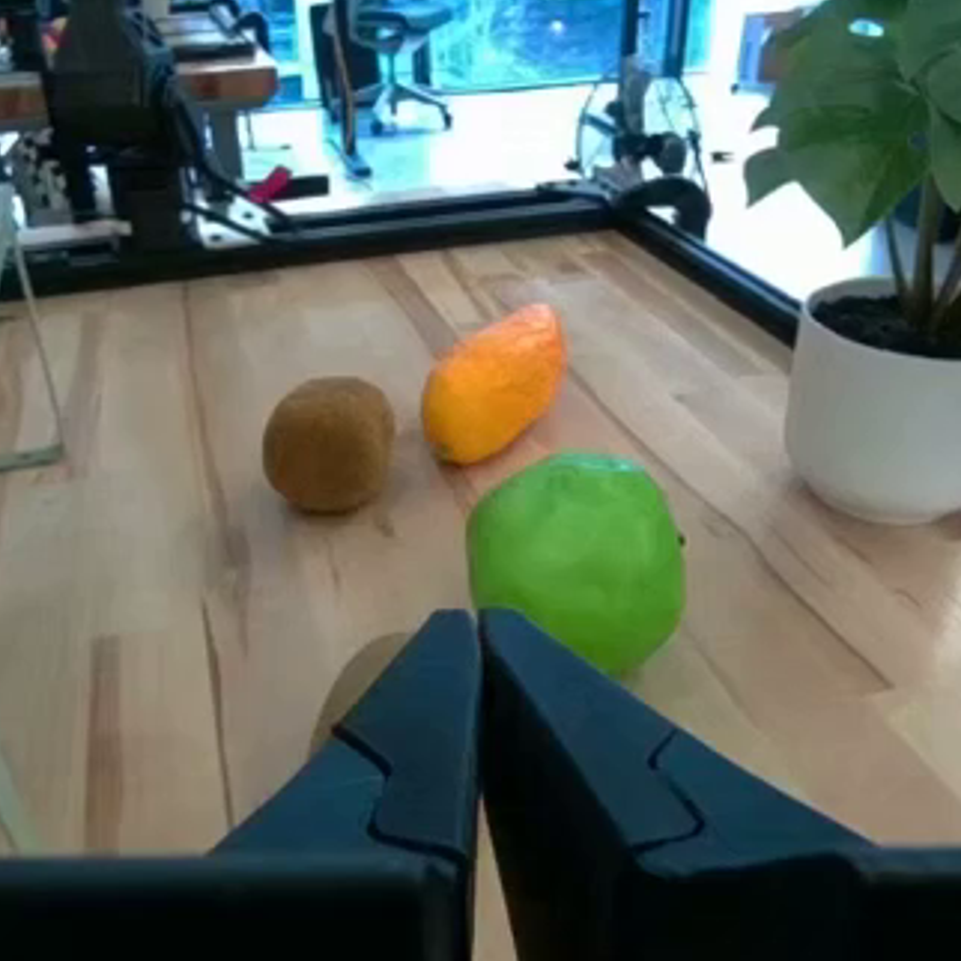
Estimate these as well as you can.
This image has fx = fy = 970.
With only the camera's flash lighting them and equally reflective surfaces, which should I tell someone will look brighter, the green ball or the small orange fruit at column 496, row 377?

the green ball

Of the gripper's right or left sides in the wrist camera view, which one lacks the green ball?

left

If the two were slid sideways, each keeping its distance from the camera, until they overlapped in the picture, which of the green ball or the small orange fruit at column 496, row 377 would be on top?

the green ball

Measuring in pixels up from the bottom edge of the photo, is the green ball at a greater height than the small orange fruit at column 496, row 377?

no

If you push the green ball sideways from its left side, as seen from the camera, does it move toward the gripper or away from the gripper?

away from the gripper

